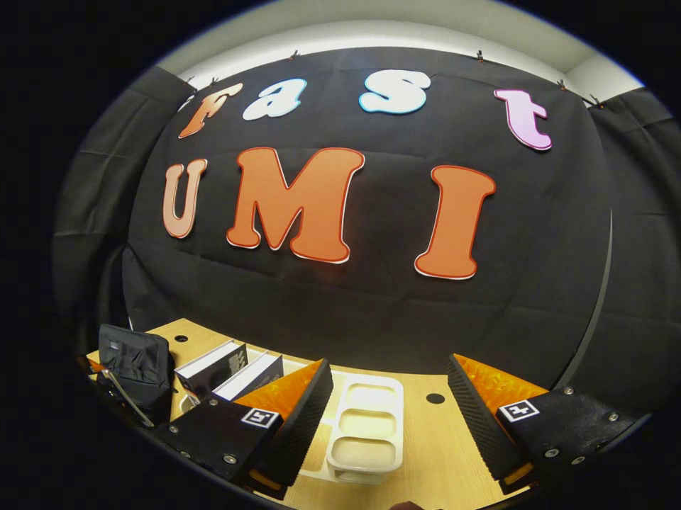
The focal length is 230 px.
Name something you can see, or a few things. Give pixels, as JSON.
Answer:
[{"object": "bag", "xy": [136, 368]}]

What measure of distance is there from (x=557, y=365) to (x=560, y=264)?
489mm

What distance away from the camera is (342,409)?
0.27m

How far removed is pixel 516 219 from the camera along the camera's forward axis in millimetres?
441

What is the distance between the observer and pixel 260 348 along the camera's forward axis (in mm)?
697

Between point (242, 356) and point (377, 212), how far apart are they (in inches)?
17.34

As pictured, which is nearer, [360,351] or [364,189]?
[364,189]

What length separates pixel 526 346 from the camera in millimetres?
489

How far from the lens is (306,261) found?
575mm

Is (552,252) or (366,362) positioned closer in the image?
(552,252)

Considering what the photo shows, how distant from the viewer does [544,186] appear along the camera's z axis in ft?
1.33

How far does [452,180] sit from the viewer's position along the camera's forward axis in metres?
0.46

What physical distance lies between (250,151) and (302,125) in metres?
0.17

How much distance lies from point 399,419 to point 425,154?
0.60 metres

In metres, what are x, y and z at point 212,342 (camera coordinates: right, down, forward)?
(-0.469, 0.336, 0.661)

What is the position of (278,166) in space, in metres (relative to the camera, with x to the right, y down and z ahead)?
(-0.169, -0.256, 0.540)

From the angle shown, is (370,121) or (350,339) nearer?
(370,121)

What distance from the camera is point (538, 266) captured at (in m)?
0.45
